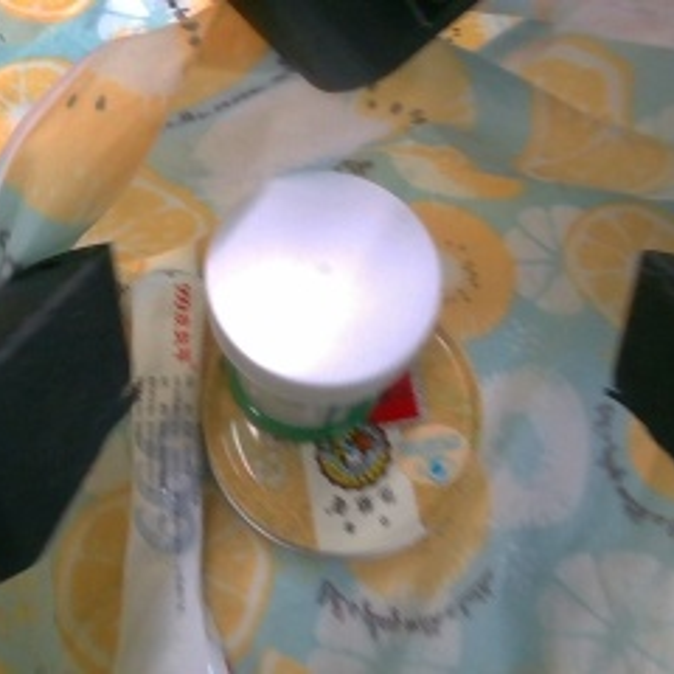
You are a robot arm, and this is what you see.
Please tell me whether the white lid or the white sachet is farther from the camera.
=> the white sachet
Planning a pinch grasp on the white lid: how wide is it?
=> about 4.4 cm
